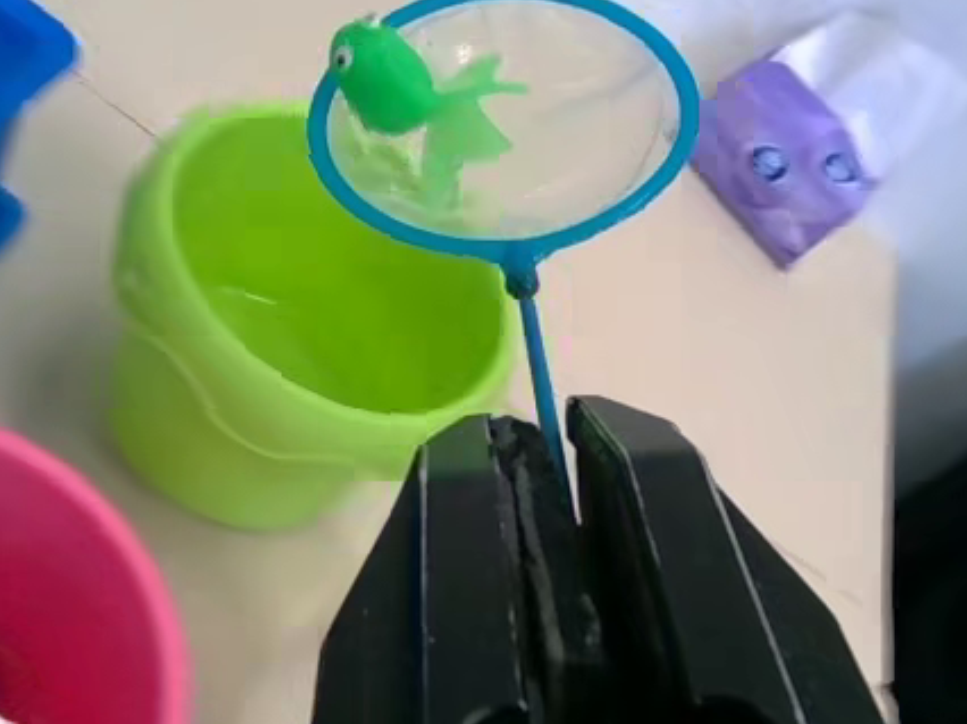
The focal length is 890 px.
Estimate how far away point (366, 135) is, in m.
0.171
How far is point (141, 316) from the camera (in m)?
0.212
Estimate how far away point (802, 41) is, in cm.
60.5
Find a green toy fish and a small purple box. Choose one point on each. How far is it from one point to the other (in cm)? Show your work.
Green toy fish: pixel (384, 80), depth ≈ 16.8 cm
Small purple box: pixel (777, 155), depth ≈ 57.6 cm
Offset across the image ≈ 24.7 cm
Depth offset = 57.6 − 16.8 = 40.8 cm
Total distance = √(offset across the image² + depth offset²) = √(24.7² + 40.8²) = 47.7 cm
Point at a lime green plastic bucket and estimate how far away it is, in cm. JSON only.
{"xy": [273, 309], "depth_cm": 29.7}
